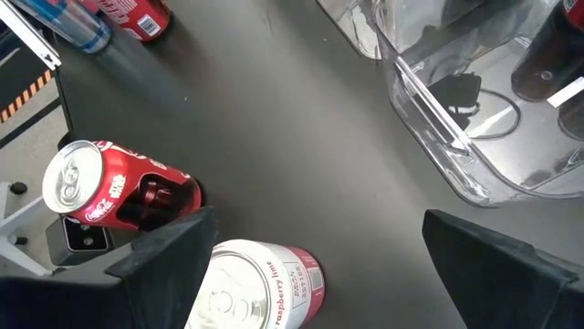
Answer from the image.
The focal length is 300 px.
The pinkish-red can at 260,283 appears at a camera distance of 157 mm.
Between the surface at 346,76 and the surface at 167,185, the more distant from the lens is the surface at 346,76.
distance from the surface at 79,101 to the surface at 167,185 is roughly 279 mm
